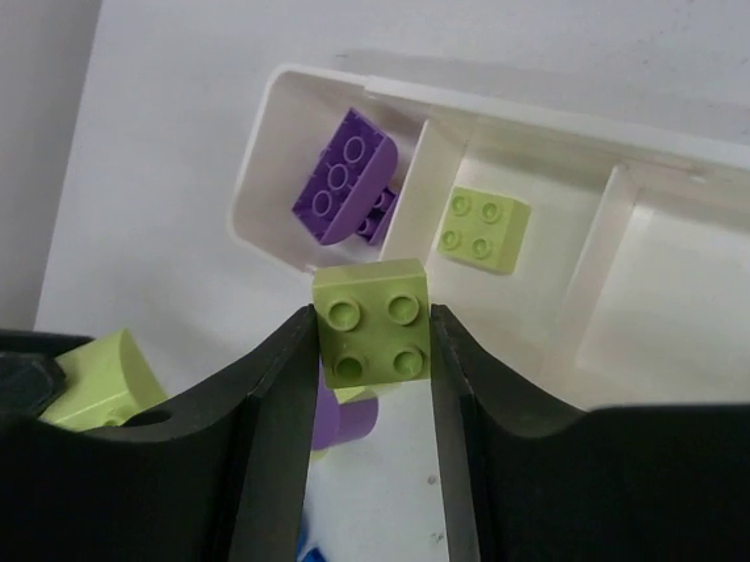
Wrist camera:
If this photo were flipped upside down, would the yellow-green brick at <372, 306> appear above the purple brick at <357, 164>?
yes

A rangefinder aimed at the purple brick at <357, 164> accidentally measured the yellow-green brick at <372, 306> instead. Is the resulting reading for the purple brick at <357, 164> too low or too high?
too low

